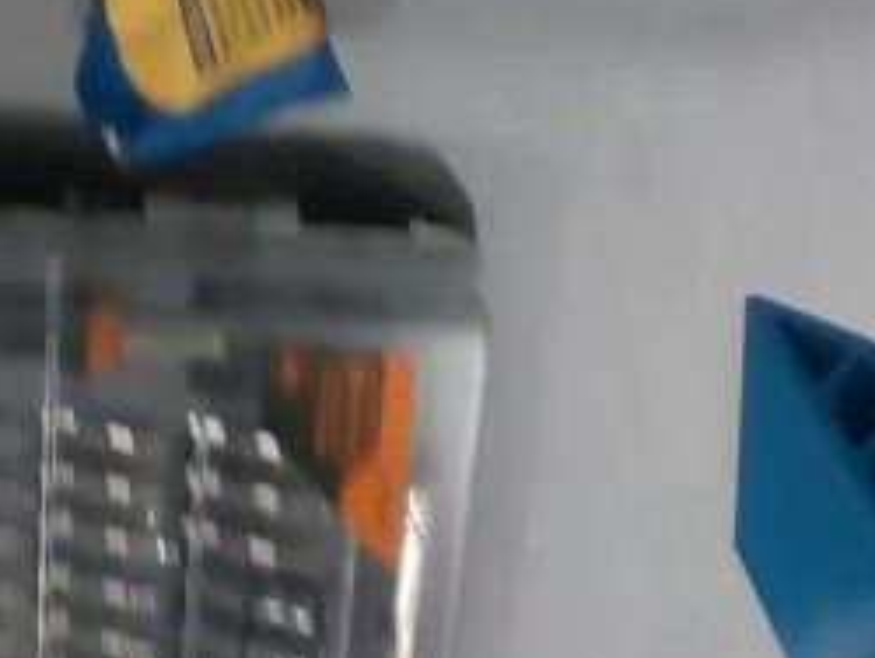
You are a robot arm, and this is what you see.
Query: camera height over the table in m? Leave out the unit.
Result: 0.340
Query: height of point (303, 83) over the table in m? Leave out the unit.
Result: 0.020
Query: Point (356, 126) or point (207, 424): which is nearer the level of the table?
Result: point (356, 126)
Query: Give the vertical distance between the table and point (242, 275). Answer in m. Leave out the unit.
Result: 0.017
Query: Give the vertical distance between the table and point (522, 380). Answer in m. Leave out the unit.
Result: 0.000
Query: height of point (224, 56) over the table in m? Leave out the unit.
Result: 0.028
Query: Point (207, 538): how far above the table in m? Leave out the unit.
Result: 0.021
